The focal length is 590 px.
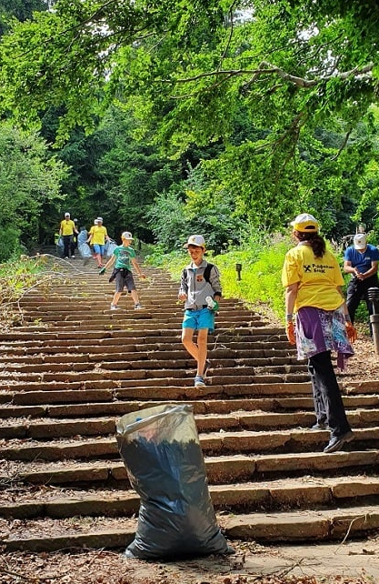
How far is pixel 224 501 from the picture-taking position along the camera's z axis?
4458mm

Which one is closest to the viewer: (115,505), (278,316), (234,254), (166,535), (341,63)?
(166,535)

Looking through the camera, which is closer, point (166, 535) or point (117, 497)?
point (166, 535)

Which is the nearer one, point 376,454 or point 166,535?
point 166,535

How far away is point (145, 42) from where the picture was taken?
38.0 ft

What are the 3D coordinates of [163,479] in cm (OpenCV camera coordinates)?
(-15, 109, 346)

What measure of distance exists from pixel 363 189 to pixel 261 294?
3.04 metres

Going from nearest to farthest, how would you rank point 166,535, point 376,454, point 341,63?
point 166,535, point 376,454, point 341,63

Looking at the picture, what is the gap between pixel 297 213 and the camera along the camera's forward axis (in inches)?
431

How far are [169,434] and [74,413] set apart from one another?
2.79 m

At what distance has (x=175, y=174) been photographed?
92.0 ft

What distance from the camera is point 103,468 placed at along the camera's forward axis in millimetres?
4769

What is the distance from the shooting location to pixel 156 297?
13.2m

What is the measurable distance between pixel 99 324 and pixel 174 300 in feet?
8.85

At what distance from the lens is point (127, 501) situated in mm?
4350

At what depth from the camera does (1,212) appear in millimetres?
21611

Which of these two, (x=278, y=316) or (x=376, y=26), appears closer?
(x=376, y=26)

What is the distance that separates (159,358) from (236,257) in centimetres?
915

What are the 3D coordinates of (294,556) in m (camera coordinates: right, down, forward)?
(0.67, 1.68, 3.79)

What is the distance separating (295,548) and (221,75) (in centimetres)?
791

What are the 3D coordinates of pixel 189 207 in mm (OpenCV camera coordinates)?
(0, -1845, 13044)

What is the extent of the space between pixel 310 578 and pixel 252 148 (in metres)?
8.69

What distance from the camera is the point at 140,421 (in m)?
3.52
